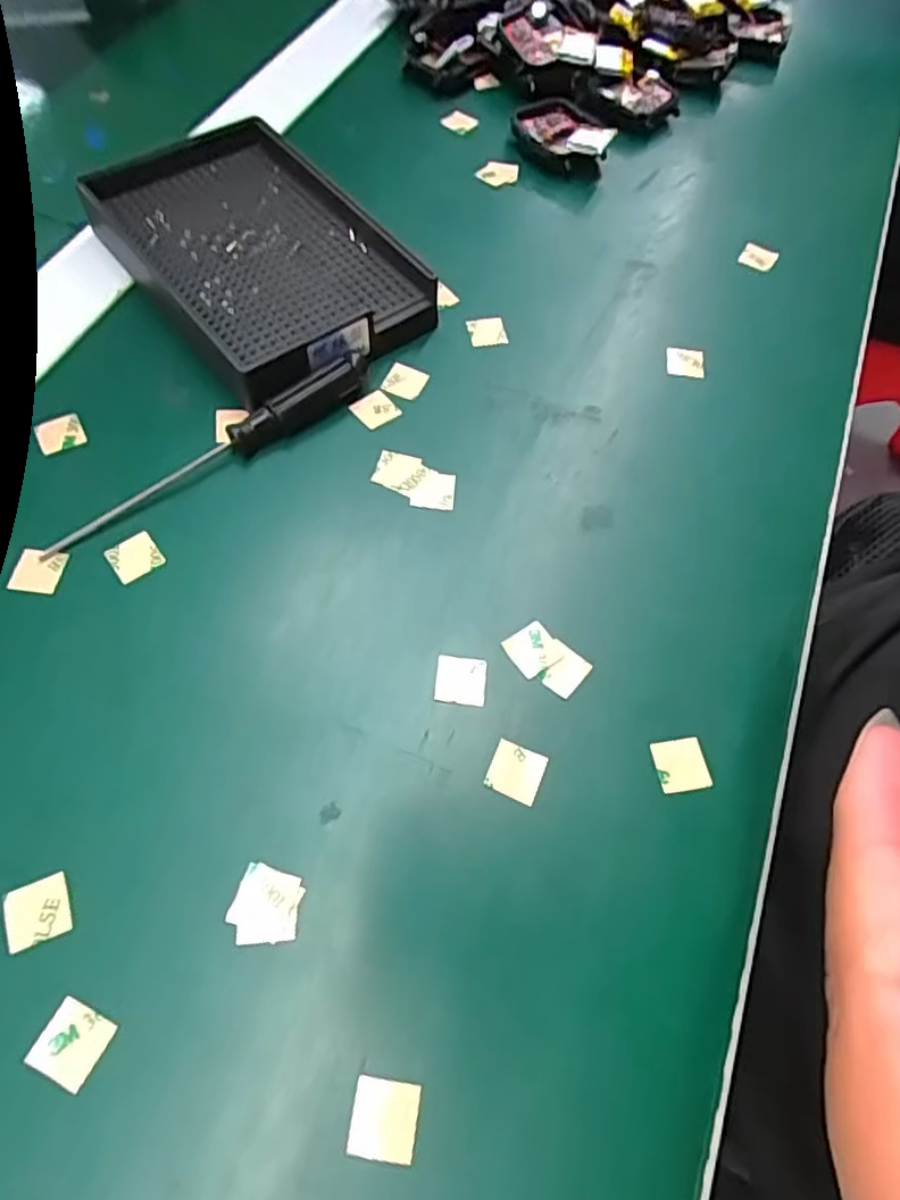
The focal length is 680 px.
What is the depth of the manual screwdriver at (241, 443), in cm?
24.3
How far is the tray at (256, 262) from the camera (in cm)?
28.5
